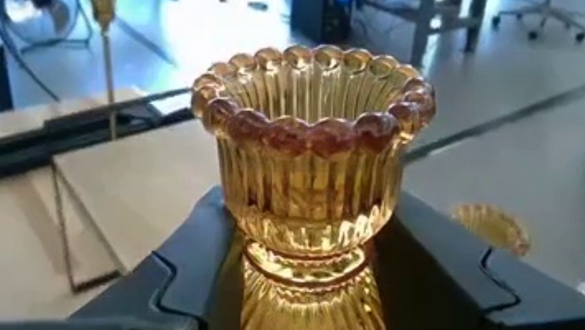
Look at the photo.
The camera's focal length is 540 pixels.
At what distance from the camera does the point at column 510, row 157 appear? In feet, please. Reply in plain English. Its depth is about 8.2 feet.
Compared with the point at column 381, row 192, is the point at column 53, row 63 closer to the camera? no
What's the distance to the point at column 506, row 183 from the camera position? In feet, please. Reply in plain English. 7.6 feet, roughly.
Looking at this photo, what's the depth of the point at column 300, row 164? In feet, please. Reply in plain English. Its depth is about 0.2 feet.
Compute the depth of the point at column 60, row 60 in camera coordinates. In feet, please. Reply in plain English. It's 10.2 feet away.
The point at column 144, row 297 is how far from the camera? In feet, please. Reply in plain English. The point at column 144, row 297 sits about 0.2 feet away.
